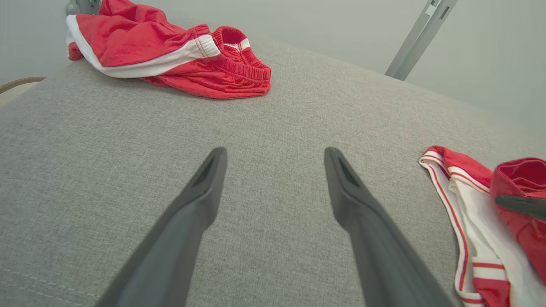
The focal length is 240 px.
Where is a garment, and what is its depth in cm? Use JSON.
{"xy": [131, 44], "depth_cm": 25.4}
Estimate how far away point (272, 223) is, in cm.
19.8
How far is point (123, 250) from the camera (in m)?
0.164
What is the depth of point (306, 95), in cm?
33.1
